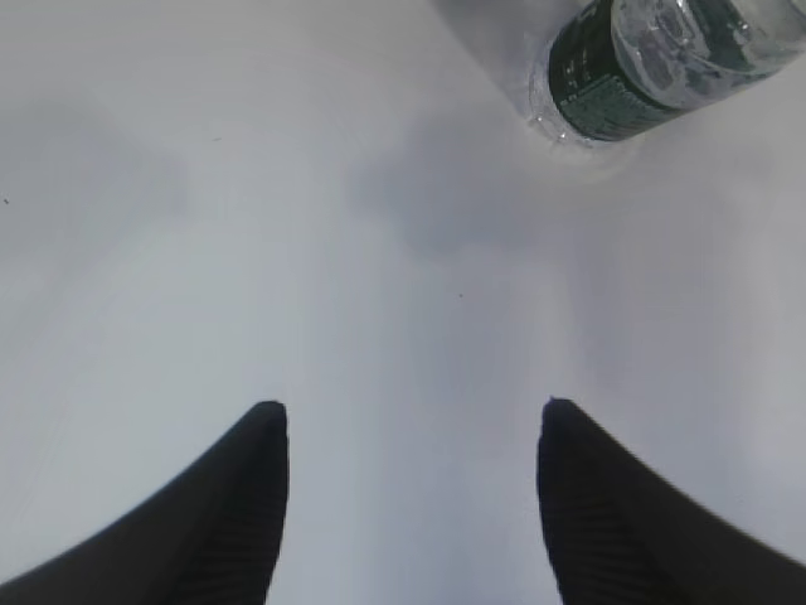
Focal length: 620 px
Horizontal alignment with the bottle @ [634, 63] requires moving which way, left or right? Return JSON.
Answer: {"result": "right"}
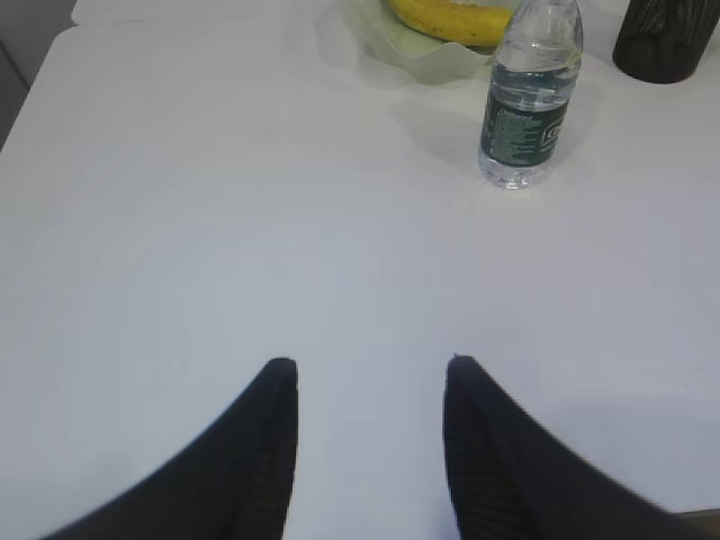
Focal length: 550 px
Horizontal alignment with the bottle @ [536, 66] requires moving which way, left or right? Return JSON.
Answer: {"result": "right"}
